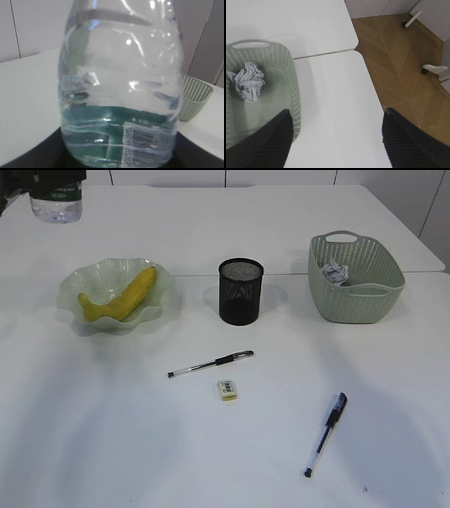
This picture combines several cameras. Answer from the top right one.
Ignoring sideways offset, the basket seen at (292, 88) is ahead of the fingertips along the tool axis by 0.254 metres.
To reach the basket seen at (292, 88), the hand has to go left.
